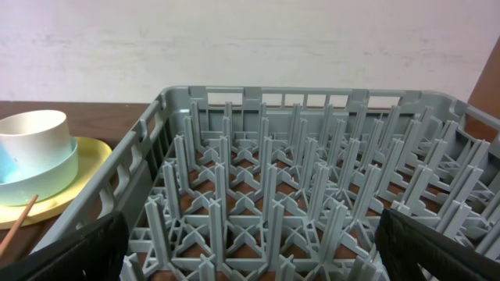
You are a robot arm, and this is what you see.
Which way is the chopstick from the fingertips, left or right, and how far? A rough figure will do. 241 mm to the left
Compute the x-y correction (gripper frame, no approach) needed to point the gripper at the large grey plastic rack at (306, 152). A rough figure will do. 74 mm to the right; 80 mm down
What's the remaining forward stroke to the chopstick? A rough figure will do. 129 mm
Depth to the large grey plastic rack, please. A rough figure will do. 327 mm
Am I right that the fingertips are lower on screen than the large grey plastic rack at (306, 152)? yes
